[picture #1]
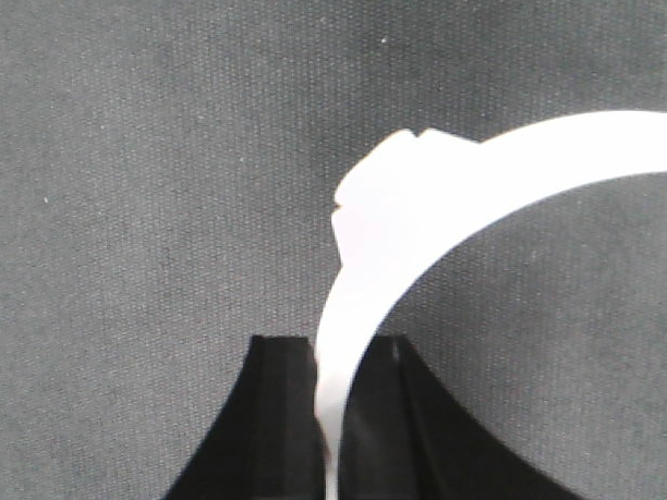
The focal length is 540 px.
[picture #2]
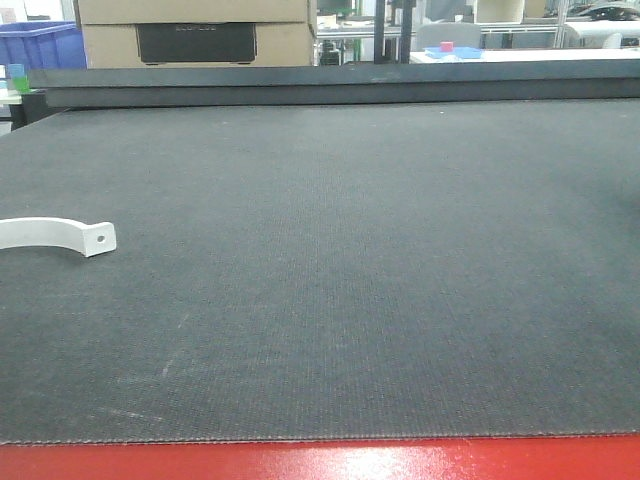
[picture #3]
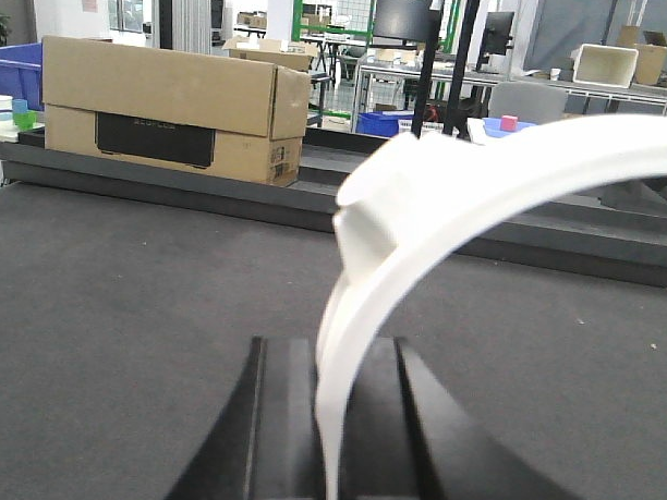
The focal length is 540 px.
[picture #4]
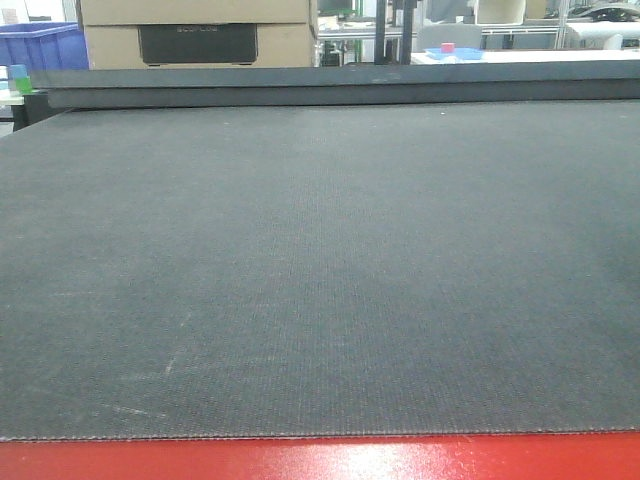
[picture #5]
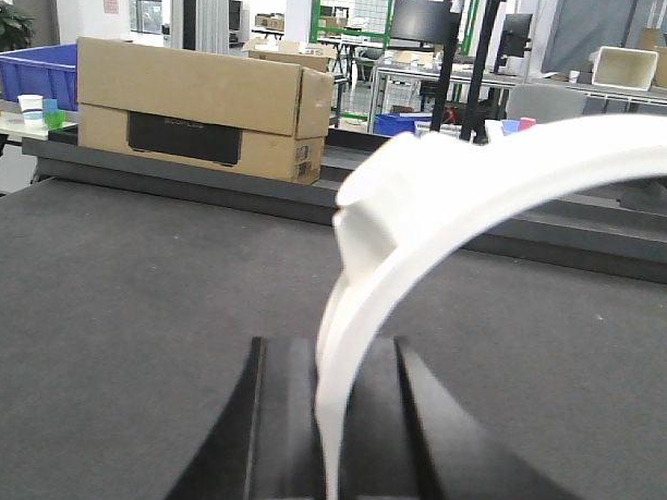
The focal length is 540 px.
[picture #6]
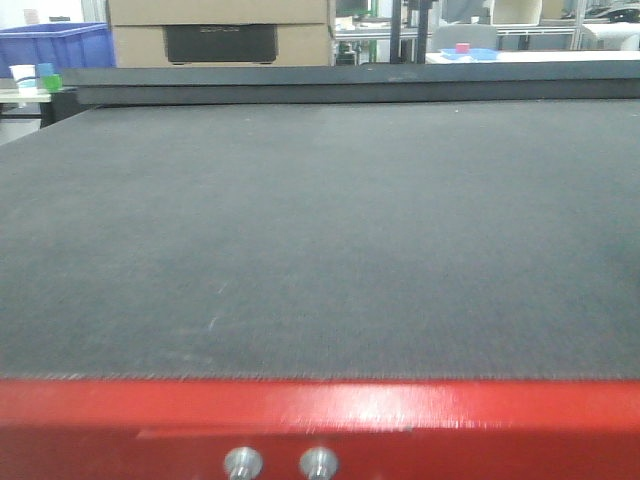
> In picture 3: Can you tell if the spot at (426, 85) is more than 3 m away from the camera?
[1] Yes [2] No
2
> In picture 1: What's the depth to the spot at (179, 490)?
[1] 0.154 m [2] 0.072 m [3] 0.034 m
2
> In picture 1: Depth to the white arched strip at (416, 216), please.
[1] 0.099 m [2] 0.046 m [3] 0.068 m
1
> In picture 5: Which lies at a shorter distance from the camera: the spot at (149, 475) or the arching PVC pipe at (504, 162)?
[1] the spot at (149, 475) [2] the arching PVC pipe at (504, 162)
2
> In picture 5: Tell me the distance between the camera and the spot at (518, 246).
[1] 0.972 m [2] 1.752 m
1
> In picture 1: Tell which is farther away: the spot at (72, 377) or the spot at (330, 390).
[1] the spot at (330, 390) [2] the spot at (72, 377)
2
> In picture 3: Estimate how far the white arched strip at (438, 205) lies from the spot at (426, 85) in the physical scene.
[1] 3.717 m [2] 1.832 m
2
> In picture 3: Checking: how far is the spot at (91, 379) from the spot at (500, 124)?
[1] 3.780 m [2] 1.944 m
2
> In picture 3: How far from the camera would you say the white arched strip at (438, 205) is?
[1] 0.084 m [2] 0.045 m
1
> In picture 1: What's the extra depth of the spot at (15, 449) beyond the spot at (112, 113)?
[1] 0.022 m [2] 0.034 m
2
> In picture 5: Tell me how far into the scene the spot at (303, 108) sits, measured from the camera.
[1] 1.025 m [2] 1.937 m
1
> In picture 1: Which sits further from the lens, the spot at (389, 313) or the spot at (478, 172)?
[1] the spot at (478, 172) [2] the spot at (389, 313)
2
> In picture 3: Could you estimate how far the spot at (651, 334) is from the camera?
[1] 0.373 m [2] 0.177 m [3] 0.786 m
3
